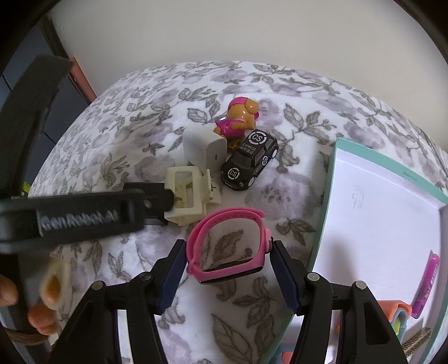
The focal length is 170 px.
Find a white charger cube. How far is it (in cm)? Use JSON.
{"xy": [204, 148], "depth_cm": 15.0}
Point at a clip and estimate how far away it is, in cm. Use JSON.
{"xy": [188, 196], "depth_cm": 15.4}
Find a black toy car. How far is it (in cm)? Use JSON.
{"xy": [249, 162], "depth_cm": 15.5}
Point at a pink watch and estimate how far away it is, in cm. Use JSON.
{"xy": [227, 244], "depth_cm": 14.8}
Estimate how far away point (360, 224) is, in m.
0.127
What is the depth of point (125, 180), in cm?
20.6
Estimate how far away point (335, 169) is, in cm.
15.7
